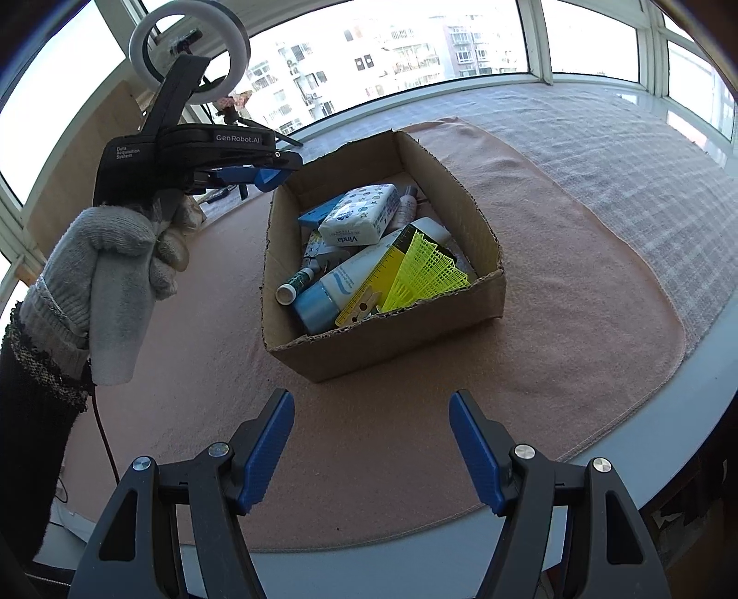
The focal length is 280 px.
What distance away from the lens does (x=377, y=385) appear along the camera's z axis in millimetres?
210

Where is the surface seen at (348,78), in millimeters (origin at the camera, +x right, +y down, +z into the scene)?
(-51, -564, 486)

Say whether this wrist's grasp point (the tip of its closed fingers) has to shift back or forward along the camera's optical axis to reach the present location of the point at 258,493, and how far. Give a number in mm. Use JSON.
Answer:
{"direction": "back", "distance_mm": 61}

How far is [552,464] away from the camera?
6.3cm

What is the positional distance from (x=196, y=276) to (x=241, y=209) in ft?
0.502

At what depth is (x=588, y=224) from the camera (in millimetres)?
218

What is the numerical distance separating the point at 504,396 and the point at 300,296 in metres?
0.173

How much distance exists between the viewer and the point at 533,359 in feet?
0.592

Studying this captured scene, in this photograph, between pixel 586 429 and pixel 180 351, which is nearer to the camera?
pixel 586 429

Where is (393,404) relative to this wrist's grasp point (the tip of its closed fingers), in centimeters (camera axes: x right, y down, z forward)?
(1.6, 2.4, 7.0)

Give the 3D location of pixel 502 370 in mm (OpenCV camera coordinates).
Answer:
(94, 35, 185)

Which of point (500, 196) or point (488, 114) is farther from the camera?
point (488, 114)

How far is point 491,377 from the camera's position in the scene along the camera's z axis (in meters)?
0.186

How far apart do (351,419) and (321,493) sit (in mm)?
62

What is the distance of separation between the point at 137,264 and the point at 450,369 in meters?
0.227

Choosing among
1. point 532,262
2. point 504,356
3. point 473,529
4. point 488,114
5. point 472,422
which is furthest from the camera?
point 488,114

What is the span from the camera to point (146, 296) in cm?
14.4

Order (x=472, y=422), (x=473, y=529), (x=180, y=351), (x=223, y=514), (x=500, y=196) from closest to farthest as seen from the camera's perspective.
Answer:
(x=223, y=514) < (x=472, y=422) < (x=473, y=529) < (x=500, y=196) < (x=180, y=351)

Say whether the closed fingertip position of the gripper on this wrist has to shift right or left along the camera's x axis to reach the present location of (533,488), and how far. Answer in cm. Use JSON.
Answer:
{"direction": "right", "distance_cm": 4.1}

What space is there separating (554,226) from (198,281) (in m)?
0.473

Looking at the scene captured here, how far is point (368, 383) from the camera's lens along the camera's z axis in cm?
21.4

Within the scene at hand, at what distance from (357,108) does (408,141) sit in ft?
1.351

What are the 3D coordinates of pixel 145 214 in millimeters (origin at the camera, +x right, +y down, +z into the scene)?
(-144, -68, 132)

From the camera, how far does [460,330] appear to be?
0.196 metres

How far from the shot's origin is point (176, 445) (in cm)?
23.8

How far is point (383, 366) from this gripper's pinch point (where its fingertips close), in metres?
0.088

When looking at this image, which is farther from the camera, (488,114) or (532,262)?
(488,114)
